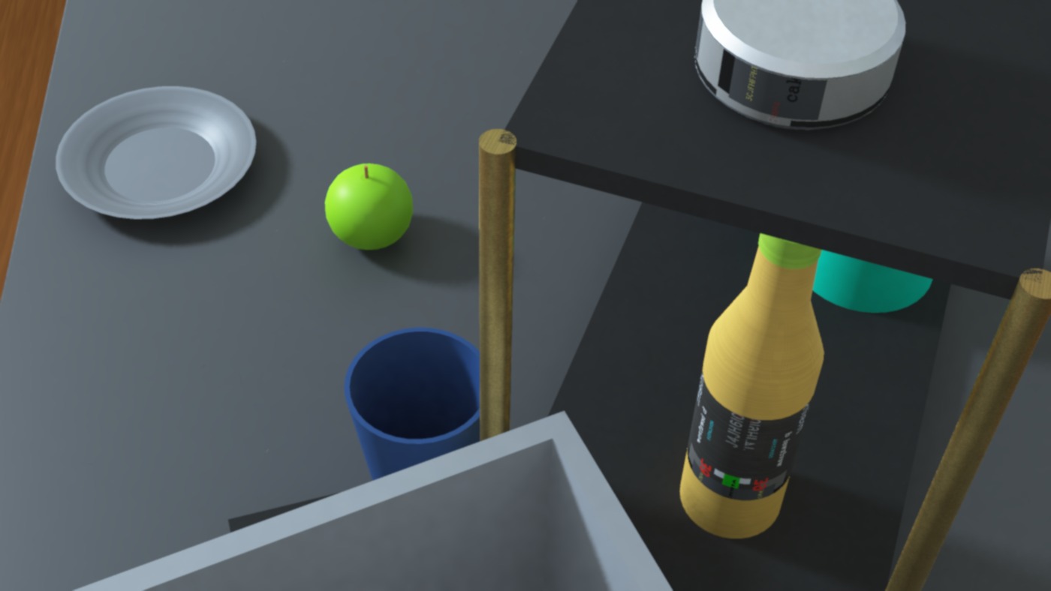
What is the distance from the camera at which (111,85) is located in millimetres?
1074

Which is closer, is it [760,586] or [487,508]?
[487,508]

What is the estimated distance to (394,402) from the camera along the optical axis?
0.81 m

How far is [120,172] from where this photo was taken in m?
1.00

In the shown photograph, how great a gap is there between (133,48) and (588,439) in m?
0.53

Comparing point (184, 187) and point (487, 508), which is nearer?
point (487, 508)

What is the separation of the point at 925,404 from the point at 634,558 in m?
0.33

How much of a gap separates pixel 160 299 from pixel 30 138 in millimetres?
1405

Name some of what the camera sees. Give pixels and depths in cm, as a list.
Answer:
- plate (155, 152): 101.9 cm
- bottle (754, 395): 70.0 cm

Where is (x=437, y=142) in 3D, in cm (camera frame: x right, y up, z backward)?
(-6.7, 11.5, -103.9)

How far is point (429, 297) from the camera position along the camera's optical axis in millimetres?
935

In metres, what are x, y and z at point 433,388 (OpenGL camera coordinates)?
(-0.054, -0.054, -0.810)

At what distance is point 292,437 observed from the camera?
85.5cm

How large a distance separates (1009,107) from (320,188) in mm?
546

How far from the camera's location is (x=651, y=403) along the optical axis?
863mm

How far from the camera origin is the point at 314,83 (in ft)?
3.55

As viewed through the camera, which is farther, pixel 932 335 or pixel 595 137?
pixel 932 335

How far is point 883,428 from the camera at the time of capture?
0.85 meters
